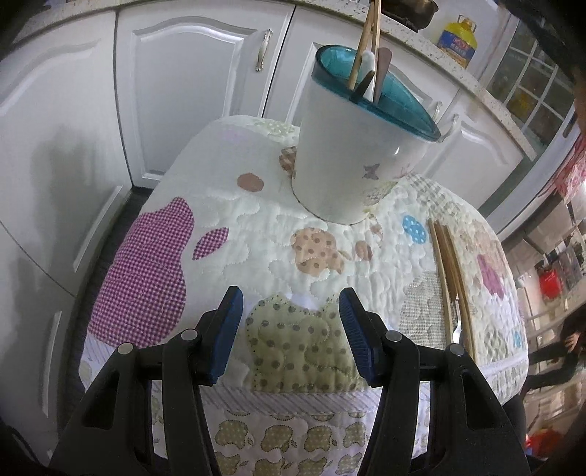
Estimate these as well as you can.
Which is the more faraway one, the surface at <299, 331> or the surface at <266, 73>?
A. the surface at <266, 73>
B. the surface at <299, 331>
A
Is the surface at <251, 165> more than 10 cm from where the picture was taken?
A. No
B. Yes
B
How much extra distance from the camera does the surface at <451, 327> have compared with the surface at <420, 361>?
A. 21.6 cm
B. 10.8 cm
B
Give me the range from the camera to the surface at <470, 134>.
A. 46.0 cm
B. 11.1 cm
C. 93.7 cm
D. 22.5 cm
A
Give the 3D distance separating the surface at <281, 143> and the surface at <251, 165>.
A. 6.7 cm
B. 14.0 cm
C. 3.2 cm
A
